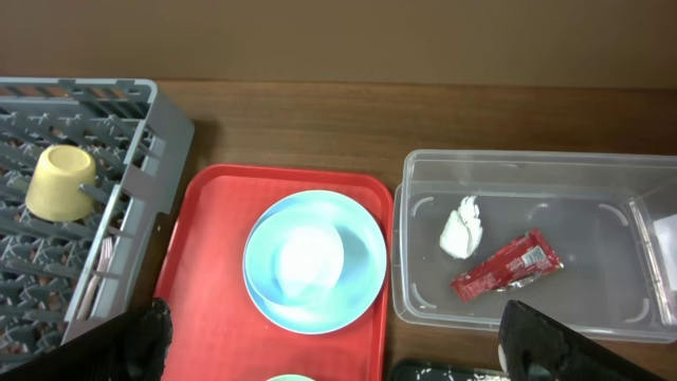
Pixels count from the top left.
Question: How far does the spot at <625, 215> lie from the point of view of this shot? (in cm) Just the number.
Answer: 43.9

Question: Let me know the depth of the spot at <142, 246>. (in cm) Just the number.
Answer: 45.3

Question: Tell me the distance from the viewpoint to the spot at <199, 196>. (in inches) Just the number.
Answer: 20.2

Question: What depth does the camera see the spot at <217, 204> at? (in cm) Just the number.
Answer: 50.5

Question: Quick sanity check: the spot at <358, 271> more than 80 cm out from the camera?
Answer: No.

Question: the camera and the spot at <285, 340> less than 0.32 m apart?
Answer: No.

